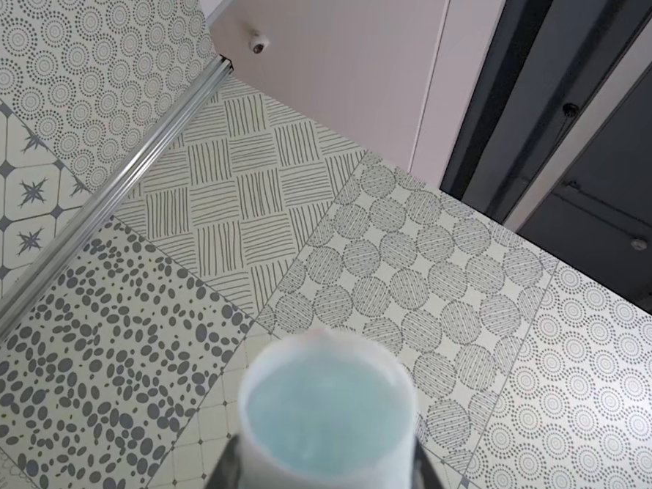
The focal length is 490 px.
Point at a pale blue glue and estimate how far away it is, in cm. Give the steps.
Position in the image: (328, 415)
Edges: (271, 455), (381, 372)
Span in pixels = sqrt((381 - 271)**2 + (455 - 372)**2) = 138 px
True span ~ 1.8 cm
Depth = focal length * true span / span in pixels = 490 * 1.8 / 138 = 6.4 cm
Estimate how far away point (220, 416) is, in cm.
72.3
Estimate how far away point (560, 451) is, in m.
0.69
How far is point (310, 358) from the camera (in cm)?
7.1
